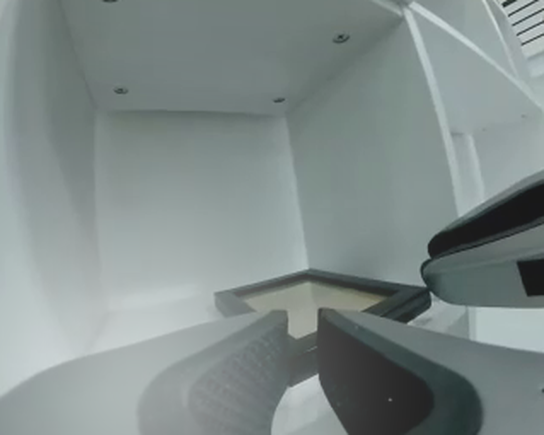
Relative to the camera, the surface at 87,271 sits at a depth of 21.6 cm.
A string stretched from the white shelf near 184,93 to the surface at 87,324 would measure 24.2 cm.
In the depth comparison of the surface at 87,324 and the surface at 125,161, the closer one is the surface at 87,324.
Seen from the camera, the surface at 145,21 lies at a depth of 14.6 cm.
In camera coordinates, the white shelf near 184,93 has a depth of 26.0 cm.
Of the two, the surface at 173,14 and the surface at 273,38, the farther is the surface at 273,38.
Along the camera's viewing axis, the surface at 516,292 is 8.6 cm out.
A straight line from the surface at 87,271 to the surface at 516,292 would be 30.6 cm long.
